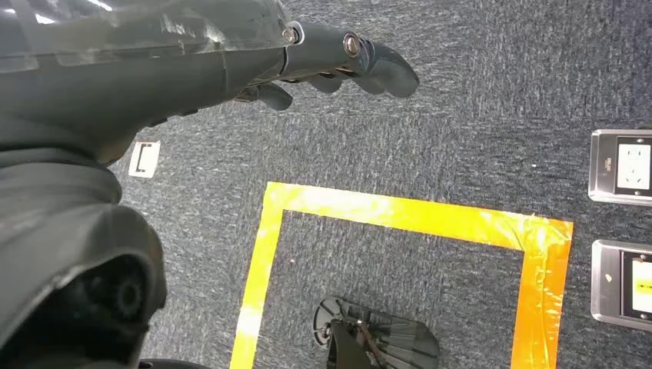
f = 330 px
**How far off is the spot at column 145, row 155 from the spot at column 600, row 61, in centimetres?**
Straight line: 110.7 cm.

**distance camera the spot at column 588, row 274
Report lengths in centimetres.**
Roughly 49.0 cm.

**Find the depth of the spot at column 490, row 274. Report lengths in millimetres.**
Roughly 543 mm from the viewpoint.

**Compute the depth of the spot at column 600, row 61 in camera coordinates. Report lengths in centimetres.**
Somewhere near 54.4 cm.

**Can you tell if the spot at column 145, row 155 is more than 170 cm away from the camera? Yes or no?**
no

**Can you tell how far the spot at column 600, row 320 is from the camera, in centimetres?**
Roughly 47.4 cm from the viewpoint.

